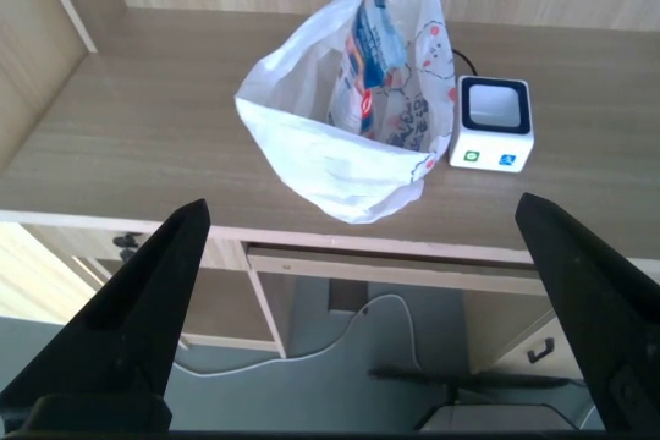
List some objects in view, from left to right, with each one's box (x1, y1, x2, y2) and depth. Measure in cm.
- white plastic bag: [236, 0, 456, 224], 54.3 cm
- blue snack package: [328, 0, 407, 138], 44.7 cm

